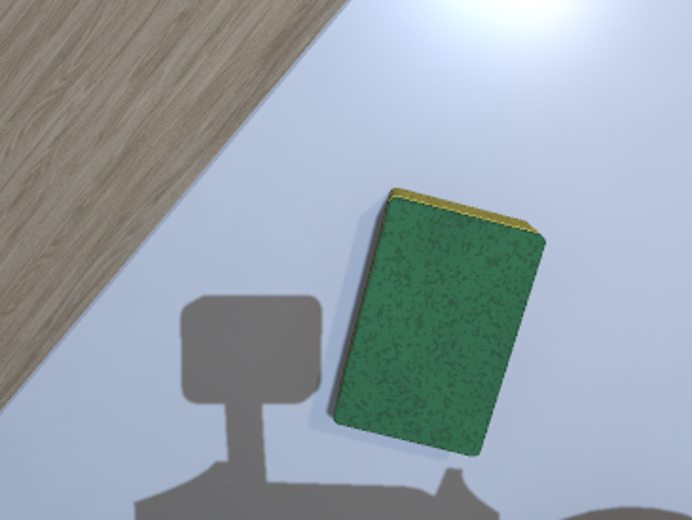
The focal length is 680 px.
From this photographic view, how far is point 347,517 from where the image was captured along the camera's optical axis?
369mm

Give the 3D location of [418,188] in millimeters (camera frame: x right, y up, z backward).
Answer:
(35, 34, -327)

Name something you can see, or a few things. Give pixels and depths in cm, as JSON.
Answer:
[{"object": "sponge", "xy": [437, 321], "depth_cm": 30.0}]

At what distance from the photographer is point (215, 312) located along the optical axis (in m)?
0.348

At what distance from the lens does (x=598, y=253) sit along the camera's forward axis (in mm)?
327

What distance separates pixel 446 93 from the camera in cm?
31.6

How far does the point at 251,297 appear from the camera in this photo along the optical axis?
0.345 metres

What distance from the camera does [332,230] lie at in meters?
0.334

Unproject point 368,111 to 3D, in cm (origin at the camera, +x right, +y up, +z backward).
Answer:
(1.1, 7.0, -32.0)

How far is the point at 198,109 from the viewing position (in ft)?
3.557

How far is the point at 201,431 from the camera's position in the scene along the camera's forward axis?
1.193 ft
